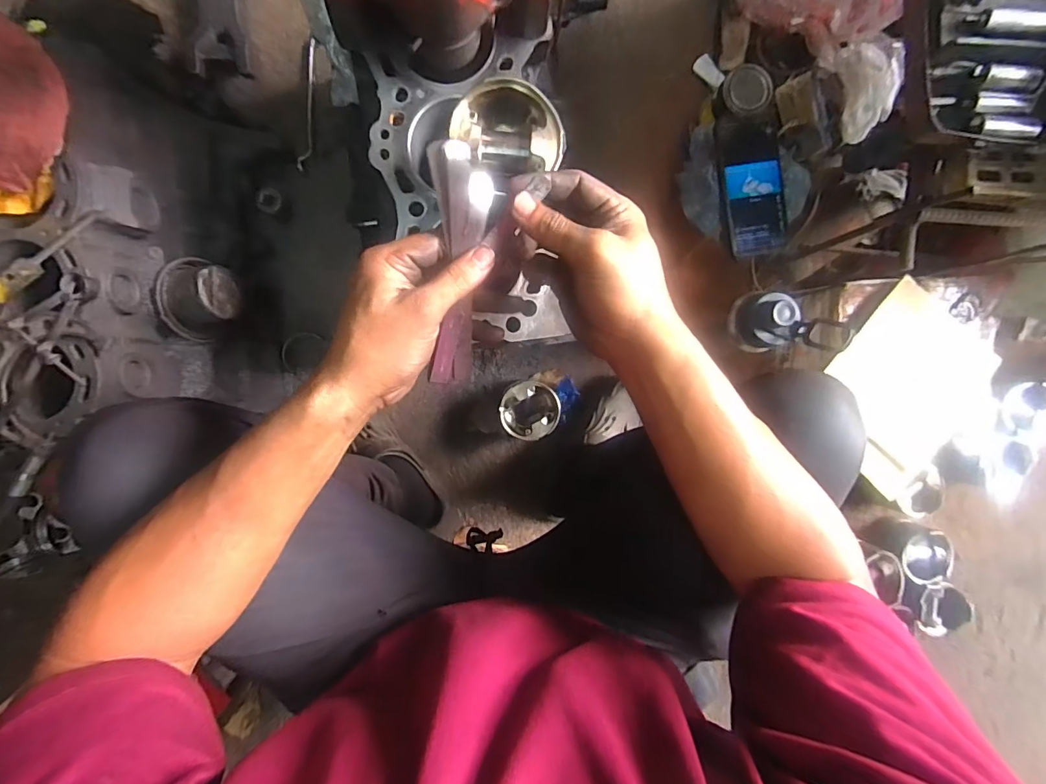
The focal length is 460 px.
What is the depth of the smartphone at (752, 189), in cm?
57.8
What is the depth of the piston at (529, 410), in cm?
74.3
